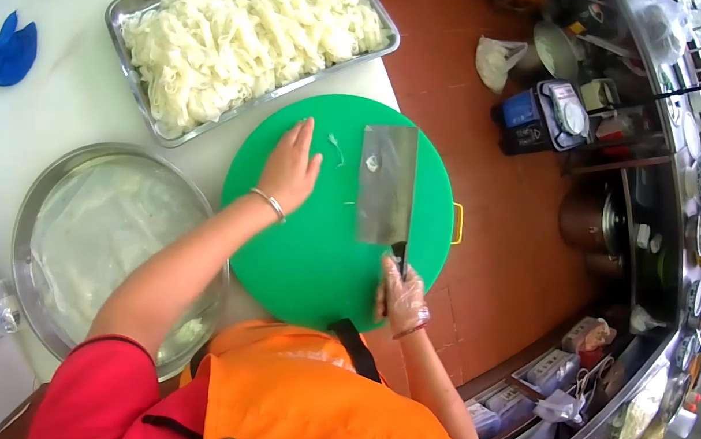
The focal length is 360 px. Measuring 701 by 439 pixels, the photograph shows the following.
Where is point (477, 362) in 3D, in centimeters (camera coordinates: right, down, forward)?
(64.8, 69.5, 158.0)

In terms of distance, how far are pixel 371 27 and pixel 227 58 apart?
281 mm

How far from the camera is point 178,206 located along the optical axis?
55.9cm

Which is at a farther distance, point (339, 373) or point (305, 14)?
point (305, 14)

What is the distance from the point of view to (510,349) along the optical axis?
163.7cm

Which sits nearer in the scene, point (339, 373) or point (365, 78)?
point (339, 373)

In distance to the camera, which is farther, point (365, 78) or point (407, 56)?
point (407, 56)

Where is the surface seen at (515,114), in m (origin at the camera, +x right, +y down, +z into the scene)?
(0.761, -0.466, 1.441)

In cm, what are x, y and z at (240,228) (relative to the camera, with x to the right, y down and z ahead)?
(-13.7, 1.2, 43.0)

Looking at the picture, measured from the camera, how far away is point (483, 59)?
5.146ft

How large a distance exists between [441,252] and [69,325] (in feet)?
2.335

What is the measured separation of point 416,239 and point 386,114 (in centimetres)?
22.4

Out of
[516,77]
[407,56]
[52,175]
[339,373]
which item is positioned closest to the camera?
[339,373]

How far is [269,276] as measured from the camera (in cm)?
56.4

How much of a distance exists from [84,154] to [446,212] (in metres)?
0.672

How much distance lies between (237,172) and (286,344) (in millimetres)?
282

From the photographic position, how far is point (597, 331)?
1.466m

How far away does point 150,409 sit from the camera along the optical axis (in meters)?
0.202

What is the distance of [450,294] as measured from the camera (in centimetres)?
177.5

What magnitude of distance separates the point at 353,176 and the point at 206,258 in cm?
29.5

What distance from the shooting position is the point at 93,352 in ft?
0.750

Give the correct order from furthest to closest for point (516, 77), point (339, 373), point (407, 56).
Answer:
point (407, 56)
point (516, 77)
point (339, 373)

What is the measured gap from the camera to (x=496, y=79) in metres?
1.558
